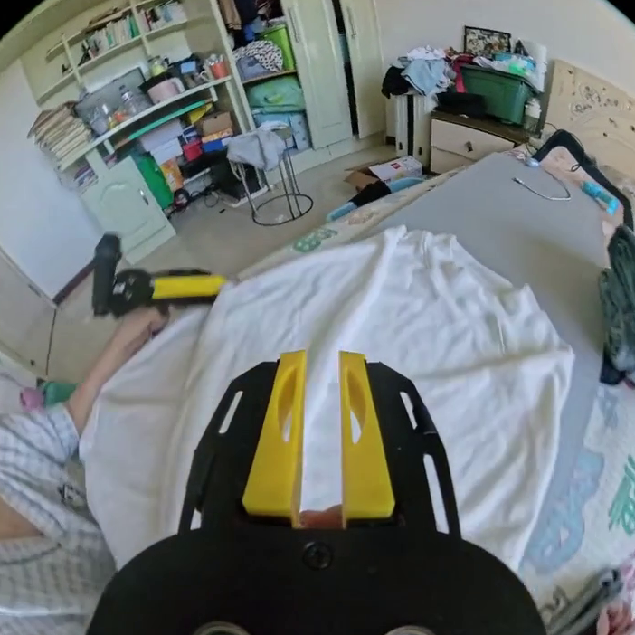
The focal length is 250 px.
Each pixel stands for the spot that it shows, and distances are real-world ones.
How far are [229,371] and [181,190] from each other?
2751 millimetres

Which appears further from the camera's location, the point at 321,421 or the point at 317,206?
the point at 317,206

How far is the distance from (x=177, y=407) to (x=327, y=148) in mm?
2753

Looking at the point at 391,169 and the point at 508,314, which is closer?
the point at 508,314

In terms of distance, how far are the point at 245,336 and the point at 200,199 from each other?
8.862 feet

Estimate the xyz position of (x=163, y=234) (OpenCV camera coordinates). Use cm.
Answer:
(-136.1, -78.2, 200.0)

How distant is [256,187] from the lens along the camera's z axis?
2129mm

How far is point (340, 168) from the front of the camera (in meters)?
2.251

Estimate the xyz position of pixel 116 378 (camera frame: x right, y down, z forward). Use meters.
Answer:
(-0.358, 0.094, 0.358)

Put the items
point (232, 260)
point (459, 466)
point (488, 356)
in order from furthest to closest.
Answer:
1. point (232, 260)
2. point (488, 356)
3. point (459, 466)

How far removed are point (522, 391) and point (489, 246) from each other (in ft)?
1.070

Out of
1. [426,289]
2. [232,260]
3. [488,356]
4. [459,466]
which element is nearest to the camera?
[459,466]

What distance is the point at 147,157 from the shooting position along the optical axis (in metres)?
1.709

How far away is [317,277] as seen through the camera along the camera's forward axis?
1.407 feet

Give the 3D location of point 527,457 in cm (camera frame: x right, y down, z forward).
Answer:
(23.8, 14.4, 19.6)

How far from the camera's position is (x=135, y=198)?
5.373 ft

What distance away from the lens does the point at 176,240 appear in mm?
2017

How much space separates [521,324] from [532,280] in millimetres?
150

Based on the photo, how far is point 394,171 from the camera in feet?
5.371

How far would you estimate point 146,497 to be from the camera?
23.4cm

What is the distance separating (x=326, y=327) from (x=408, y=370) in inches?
5.03

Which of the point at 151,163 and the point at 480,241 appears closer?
the point at 480,241

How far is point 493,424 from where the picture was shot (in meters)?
0.235
